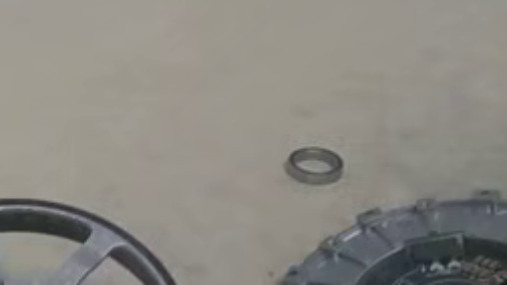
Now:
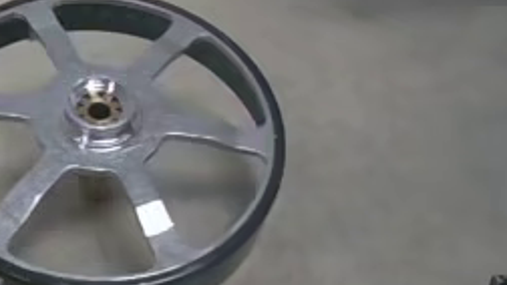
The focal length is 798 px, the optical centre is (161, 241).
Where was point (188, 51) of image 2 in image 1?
[107, 258]
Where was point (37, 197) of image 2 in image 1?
out of view
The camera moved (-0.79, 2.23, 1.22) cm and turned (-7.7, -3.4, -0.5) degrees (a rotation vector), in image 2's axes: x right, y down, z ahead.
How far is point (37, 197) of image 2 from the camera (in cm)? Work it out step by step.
In image 1: out of view, so can't triangulate
Depth by eye ~ 15.2 cm
